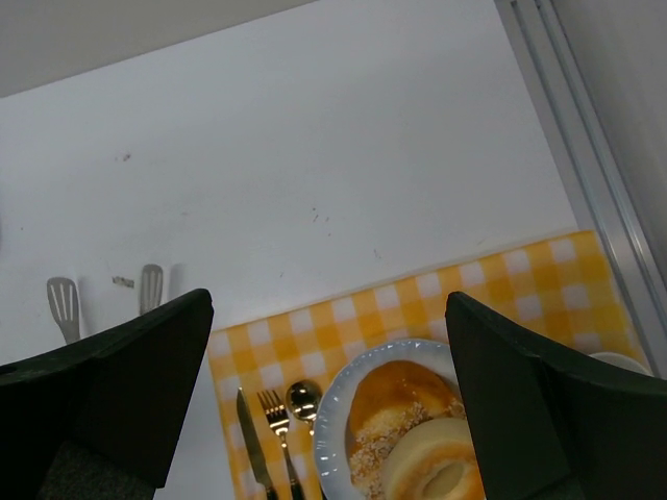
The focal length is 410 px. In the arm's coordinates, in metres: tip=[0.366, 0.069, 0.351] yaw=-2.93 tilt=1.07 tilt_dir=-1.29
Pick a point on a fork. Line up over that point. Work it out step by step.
Fork: pixel (274, 408)
Spot straight below the gripper: (377, 318)
Error right in the picture: about -0.117 m
Error up in the picture: about -0.101 m
Picture right, in the arm's axes = (cos(yaw), sin(yaw)) = (cos(-2.93), sin(-2.93)) = (-0.978, -0.210)
Picture up, in the arm's axes = (-sin(yaw), cos(yaw)) = (0.210, -0.978)
Move = error right * picture right + error up * picture up = -0.117 * (-0.978, -0.210) + (-0.101) * (0.210, -0.978) = (0.093, 0.123) m
New position = tip + move = (0.366, 0.069) + (0.093, 0.123) = (0.459, 0.192) m
Length of the move = sqrt(0.093^2 + 0.123^2) = 0.154 m
Lined up before moving (within 0.02 m)? 0.154 >= 0.02, so no
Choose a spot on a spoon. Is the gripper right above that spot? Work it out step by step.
Spoon: pixel (304, 393)
Spot straight below the gripper: (377, 318)
Error right in the picture: about -0.081 m
Error up in the picture: about -0.082 m
Picture right, in the arm's axes = (cos(yaw), sin(yaw)) = (cos(-2.93), sin(-2.93)) = (-0.978, -0.210)
Picture up, in the arm's axes = (-sin(yaw), cos(yaw)) = (0.210, -0.978)
Move = error right * picture right + error up * picture up = -0.081 * (-0.978, -0.210) + (-0.082) * (0.210, -0.978) = (0.062, 0.097) m
New position = tip + move = (0.366, 0.069) + (0.062, 0.097) = (0.428, 0.166) m
Length of the move = sqrt(0.062^2 + 0.097^2) = 0.115 m
Lined up (within 0.02 m)? 0.115 >= 0.02, so no
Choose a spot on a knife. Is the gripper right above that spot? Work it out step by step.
Knife: pixel (257, 463)
Spot straight below the gripper: (377, 318)
Error right in the picture: about -0.136 m
Error up in the picture: about -0.160 m
Picture right, in the arm's axes = (cos(yaw), sin(yaw)) = (cos(-2.93), sin(-2.93)) = (-0.978, -0.210)
Picture up, in the arm's axes = (-sin(yaw), cos(yaw)) = (0.210, -0.978)
Move = error right * picture right + error up * picture up = -0.136 * (-0.978, -0.210) + (-0.160) * (0.210, -0.978) = (0.099, 0.185) m
New position = tip + move = (0.366, 0.069) + (0.099, 0.185) = (0.465, 0.254) m
Length of the move = sqrt(0.099^2 + 0.185^2) = 0.210 m
Lined up (within 0.02 m)? 0.210 >= 0.02, so no
